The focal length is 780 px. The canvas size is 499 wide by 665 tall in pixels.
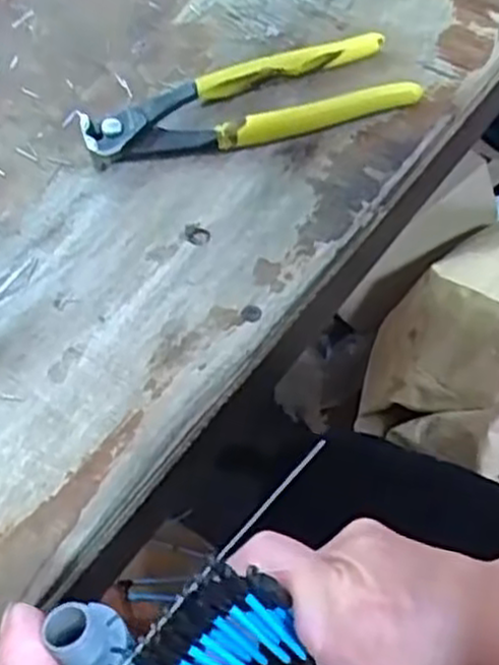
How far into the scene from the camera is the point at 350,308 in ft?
3.119

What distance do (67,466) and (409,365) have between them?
47.9 cm

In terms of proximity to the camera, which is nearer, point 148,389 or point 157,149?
point 148,389

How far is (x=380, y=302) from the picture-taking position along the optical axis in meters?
0.944

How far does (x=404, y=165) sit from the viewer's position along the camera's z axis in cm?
37.8

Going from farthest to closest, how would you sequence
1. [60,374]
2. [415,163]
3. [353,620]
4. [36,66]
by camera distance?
[36,66] → [415,163] → [60,374] → [353,620]

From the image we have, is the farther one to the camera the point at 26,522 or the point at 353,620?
the point at 26,522

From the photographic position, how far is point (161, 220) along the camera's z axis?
369mm

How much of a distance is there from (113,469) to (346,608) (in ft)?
0.370

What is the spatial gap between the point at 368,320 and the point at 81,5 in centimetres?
57.7

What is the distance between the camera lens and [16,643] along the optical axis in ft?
0.645

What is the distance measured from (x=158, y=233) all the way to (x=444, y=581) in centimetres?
20.2

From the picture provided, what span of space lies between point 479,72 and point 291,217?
142mm

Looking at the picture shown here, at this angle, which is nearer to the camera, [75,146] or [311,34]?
[75,146]

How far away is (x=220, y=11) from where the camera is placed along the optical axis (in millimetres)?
458

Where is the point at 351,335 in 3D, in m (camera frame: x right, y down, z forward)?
(0.126, 0.003, 0.963)

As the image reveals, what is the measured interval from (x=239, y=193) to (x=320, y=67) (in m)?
0.095

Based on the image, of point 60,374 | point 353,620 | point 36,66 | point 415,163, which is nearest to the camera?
point 353,620

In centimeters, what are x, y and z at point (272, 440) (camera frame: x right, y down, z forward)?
(3.4, 15.7, 113.3)

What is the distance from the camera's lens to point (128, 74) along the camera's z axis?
429mm

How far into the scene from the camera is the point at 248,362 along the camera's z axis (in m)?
0.326

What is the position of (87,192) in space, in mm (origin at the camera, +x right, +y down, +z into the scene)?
(-77, -67, 381)

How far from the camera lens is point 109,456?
0.302 meters
